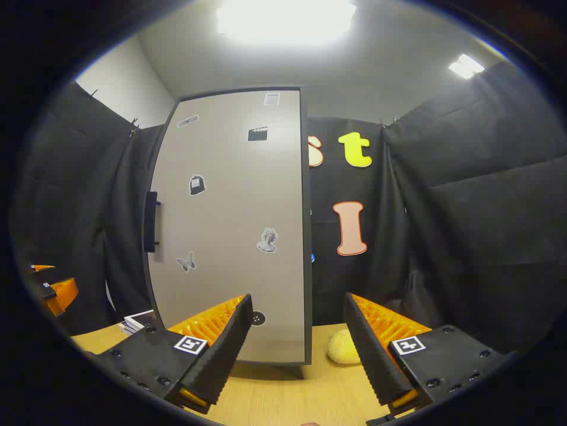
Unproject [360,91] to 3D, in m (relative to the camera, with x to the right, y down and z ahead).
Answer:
(0.845, -1.611, 1.612)

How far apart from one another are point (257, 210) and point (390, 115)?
45.96 inches

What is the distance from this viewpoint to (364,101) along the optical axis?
1660 millimetres

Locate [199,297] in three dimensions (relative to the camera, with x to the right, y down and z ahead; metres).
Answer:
(-0.188, 0.207, 0.344)

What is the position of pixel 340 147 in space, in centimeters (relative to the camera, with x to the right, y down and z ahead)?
(37.5, -50.7, 115.2)

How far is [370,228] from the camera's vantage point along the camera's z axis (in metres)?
1.026

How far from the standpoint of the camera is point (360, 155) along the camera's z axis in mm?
1097

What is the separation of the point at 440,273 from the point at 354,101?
203.7cm

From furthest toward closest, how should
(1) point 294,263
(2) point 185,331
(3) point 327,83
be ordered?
(3) point 327,83 > (1) point 294,263 > (2) point 185,331

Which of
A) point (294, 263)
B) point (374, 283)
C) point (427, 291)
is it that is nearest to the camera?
point (294, 263)

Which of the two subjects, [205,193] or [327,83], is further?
[327,83]

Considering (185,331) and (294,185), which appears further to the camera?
(294,185)

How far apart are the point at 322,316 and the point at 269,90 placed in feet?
4.132

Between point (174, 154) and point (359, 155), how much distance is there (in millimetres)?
1071

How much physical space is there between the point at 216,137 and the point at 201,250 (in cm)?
29.2

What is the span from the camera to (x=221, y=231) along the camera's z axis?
364 mm

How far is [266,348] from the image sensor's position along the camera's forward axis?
324 mm

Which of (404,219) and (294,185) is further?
(404,219)

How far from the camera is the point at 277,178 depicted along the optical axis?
375 millimetres

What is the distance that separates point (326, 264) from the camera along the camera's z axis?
102.8 centimetres

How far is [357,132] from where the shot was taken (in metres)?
1.129

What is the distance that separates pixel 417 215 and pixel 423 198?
9.0 cm

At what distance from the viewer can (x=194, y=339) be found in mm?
66
